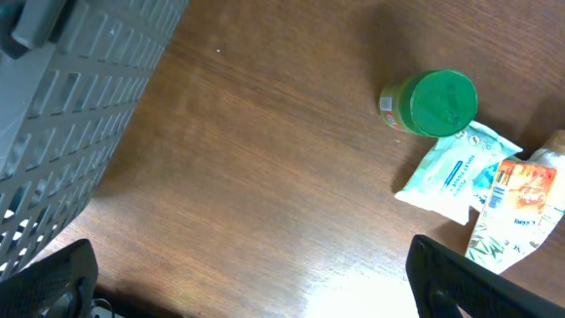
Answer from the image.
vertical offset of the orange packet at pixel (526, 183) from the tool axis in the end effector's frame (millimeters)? 119 down
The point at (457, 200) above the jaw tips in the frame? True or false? True
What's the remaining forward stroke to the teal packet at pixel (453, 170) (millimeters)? 237
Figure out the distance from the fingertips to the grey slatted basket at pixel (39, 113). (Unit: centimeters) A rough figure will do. 14
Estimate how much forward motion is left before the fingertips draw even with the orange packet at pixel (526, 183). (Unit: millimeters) 220
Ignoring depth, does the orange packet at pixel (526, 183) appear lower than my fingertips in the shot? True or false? False
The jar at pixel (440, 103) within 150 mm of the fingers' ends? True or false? False
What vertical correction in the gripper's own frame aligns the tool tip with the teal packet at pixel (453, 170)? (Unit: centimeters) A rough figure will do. 11 down
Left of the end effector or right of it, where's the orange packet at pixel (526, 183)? right
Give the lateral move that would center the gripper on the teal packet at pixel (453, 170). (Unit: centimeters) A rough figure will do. 23 to the right
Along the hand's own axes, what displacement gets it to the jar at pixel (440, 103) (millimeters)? 179 to the right, 27 down and 218 forward
